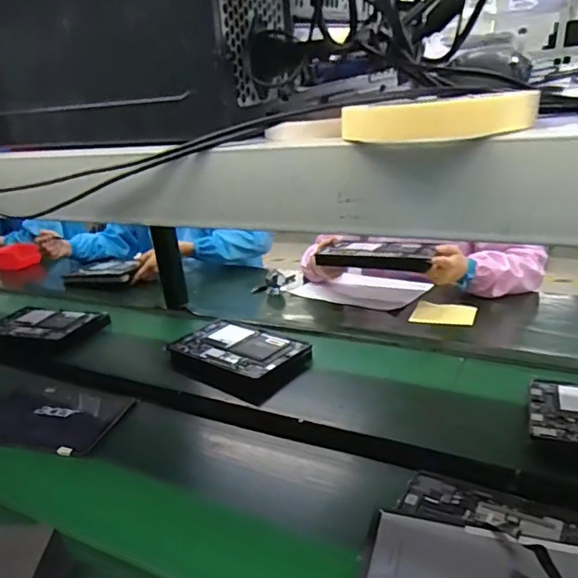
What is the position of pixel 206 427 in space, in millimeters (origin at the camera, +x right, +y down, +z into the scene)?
(-136, 229, 862)

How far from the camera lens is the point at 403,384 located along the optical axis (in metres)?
0.908

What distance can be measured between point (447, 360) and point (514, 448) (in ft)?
0.917

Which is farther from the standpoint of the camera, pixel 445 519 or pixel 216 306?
pixel 216 306

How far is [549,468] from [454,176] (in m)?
0.566

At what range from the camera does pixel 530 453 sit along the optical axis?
2.374 feet

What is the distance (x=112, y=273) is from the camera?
58.95 inches

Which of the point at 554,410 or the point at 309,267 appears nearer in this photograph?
the point at 554,410

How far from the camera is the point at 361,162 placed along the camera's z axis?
0.301 metres

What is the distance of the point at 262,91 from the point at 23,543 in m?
0.511

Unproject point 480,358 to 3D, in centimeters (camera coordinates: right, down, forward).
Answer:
(34.1, 13.0, 99.8)

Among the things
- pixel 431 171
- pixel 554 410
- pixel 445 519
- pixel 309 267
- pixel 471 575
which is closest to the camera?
pixel 431 171

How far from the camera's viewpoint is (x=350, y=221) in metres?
0.317

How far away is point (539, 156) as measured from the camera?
0.868 feet

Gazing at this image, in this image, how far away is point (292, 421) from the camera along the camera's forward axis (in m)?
0.869

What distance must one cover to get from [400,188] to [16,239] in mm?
1910

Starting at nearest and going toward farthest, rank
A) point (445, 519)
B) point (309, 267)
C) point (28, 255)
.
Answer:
point (445, 519) → point (309, 267) → point (28, 255)

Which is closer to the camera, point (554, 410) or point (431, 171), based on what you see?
point (431, 171)

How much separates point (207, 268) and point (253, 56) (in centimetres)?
129.8

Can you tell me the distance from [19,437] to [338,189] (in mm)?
861

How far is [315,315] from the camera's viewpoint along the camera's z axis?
1.404 m

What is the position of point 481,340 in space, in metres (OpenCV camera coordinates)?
(0.443, 0.126, 1.297)

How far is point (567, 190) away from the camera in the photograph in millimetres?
262
